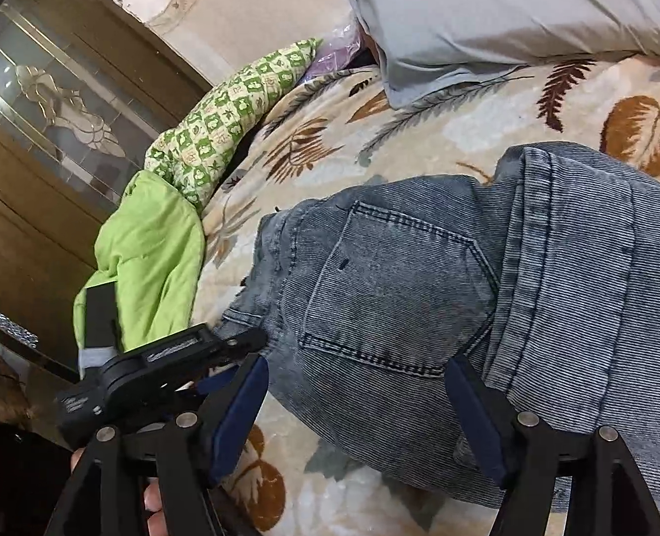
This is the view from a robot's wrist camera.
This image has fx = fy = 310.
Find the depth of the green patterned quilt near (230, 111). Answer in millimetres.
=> 538 mm
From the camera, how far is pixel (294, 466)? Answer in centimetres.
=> 20.7 cm
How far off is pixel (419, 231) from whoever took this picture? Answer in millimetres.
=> 201 mm
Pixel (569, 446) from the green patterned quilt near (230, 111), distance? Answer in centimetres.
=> 66.5 cm
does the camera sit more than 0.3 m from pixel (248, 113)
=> Yes
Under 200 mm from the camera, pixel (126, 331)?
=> No
